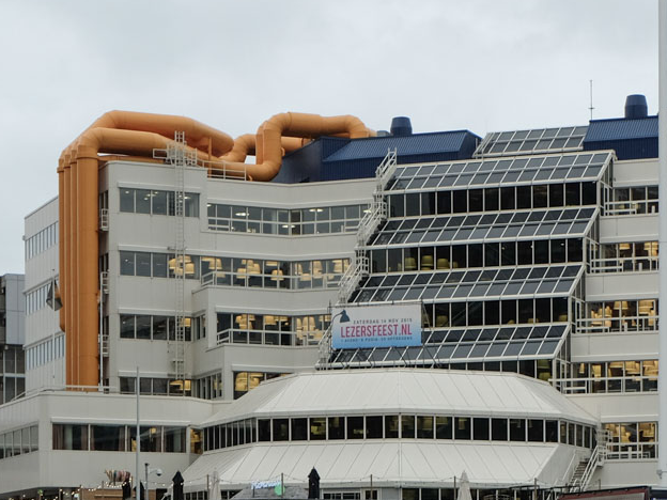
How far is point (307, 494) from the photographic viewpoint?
2723 inches

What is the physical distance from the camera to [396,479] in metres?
70.8

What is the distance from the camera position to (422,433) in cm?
7394

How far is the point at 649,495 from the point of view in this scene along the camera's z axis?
2821 cm

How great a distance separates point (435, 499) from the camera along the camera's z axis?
7194 cm
